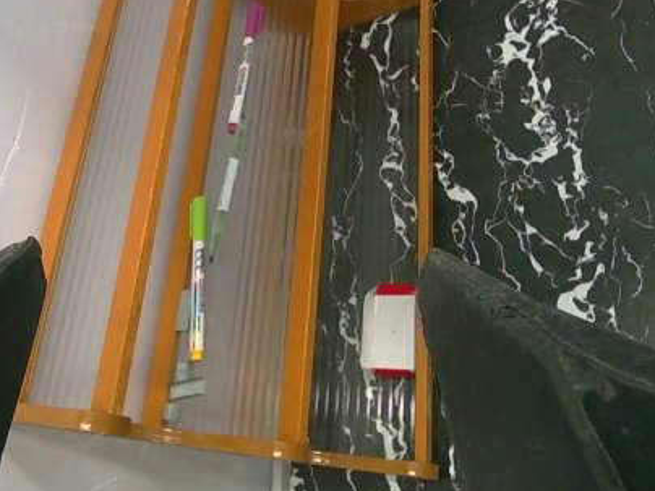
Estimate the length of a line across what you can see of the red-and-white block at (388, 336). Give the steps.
Actual size ≈ 8.0 cm
Endpoints: (386, 377), (392, 284)
Size in the image = sqrt((392 - 386)^2 + (377 - 284)^2) = 93 px
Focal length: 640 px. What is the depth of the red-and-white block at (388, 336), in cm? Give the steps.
Depth = focal length * actual size / size in the image = 640 * 8.0 / 93 = 55.1 cm
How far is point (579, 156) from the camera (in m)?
0.539
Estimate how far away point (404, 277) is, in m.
0.584
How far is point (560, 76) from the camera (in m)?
0.574
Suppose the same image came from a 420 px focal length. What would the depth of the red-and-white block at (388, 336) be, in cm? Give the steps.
Depth = focal length * actual size / size in the image = 420 * 8.0 / 93 = 36.1 cm
